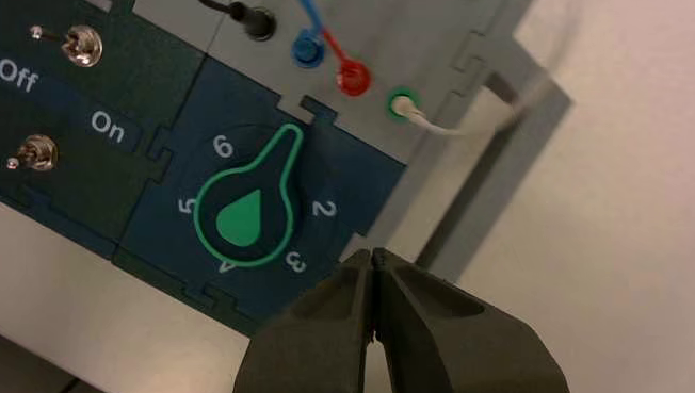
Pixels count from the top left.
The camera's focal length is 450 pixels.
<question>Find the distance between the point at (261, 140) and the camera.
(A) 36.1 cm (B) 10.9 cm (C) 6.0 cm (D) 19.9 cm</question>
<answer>D</answer>
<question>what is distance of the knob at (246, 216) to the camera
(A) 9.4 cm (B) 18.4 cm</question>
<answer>B</answer>
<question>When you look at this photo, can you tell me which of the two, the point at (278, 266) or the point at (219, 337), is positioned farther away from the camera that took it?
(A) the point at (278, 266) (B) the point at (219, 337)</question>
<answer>B</answer>
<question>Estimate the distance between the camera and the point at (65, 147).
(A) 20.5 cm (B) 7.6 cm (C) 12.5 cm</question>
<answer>A</answer>
